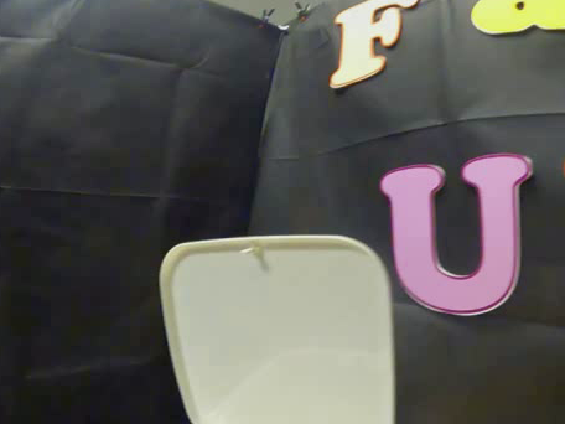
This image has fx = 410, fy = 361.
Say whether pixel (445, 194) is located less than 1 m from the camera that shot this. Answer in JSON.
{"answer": true}

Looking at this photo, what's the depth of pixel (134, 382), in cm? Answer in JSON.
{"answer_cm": 101.8}

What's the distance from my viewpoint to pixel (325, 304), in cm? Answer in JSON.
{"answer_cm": 21.7}

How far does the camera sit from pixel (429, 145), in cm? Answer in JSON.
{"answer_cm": 68.8}

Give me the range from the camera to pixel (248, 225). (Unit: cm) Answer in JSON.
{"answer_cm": 117.4}

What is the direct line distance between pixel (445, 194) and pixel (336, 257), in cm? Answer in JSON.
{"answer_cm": 49.6}

